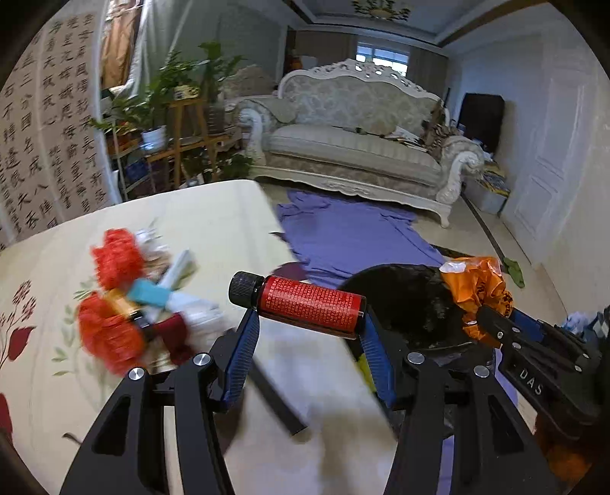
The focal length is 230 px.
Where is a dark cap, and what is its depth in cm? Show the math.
Position in the image: (244, 282)
Edge pixels: (238, 305), (250, 273)
Size in pixels = √((250 - 238)² + (305 - 273)²) = 34 px
Physical size ≈ 1.8 cm
Depth = focal length · physical size / size in pixels = 230 · 1.8 / 34 = 12.2 cm
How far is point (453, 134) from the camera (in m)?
1.357
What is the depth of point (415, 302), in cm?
37.9
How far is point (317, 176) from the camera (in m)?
1.629
